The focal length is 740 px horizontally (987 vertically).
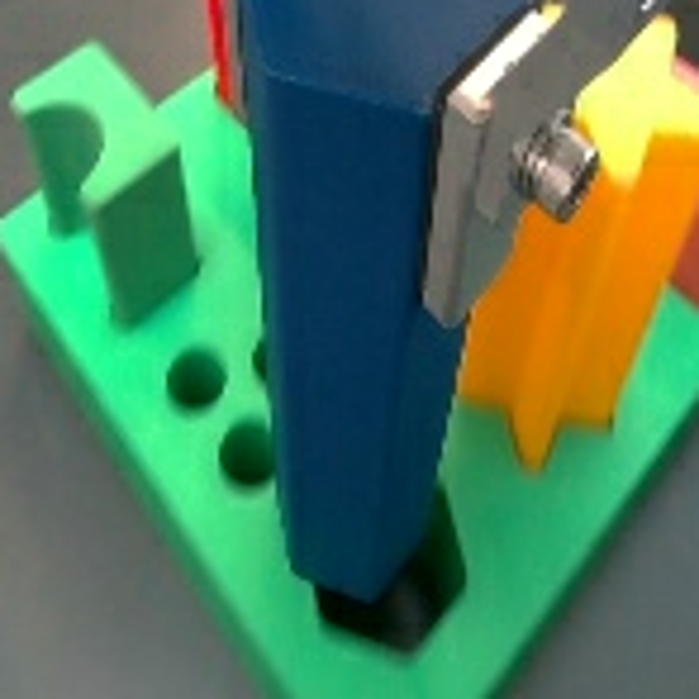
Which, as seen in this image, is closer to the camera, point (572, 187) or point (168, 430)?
point (572, 187)

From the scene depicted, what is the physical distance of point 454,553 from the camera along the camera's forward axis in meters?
0.247

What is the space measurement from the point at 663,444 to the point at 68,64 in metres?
0.238

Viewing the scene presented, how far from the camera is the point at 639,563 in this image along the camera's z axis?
0.292m

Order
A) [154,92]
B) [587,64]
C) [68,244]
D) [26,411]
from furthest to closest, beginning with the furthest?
[154,92] > [26,411] > [68,244] > [587,64]

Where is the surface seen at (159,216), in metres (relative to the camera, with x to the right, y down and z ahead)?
(-0.067, -0.035, 0.259)

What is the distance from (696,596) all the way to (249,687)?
0.170m

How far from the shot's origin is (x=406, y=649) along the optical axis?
26.9cm

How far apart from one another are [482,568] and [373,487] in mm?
72

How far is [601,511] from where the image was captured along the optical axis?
0.808 feet

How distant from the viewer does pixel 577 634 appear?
0.279 metres

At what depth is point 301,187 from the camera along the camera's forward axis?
0.127 meters

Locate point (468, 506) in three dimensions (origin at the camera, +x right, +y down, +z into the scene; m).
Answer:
(0.039, 0.038, 0.246)

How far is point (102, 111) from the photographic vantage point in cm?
25.6

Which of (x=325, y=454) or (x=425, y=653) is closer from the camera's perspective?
(x=325, y=454)

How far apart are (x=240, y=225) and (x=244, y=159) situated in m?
0.029

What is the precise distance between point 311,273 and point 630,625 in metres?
0.200

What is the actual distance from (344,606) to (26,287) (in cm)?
15.5

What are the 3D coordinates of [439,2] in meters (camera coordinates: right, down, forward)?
(0.015, -0.044, 0.123)

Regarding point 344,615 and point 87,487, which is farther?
point 87,487

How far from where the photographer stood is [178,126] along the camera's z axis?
0.329 meters

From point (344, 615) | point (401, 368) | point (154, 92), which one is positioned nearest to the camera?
point (401, 368)

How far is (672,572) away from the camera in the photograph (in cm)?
29.0
